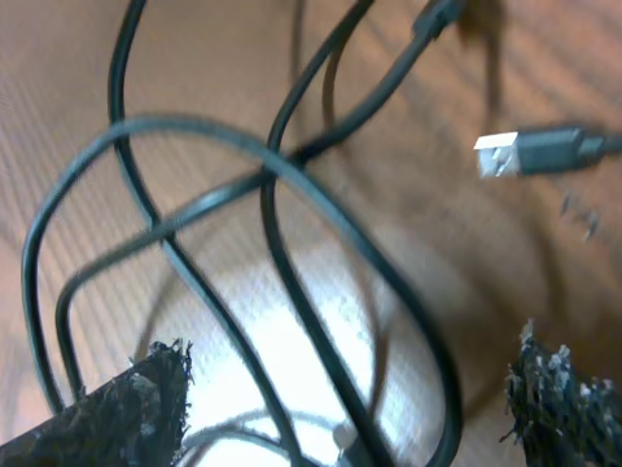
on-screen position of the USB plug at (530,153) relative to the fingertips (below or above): above
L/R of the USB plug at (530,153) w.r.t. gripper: right
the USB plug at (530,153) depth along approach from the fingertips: 59 mm
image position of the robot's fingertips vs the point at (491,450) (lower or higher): higher
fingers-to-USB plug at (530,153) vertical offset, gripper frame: up 39 mm
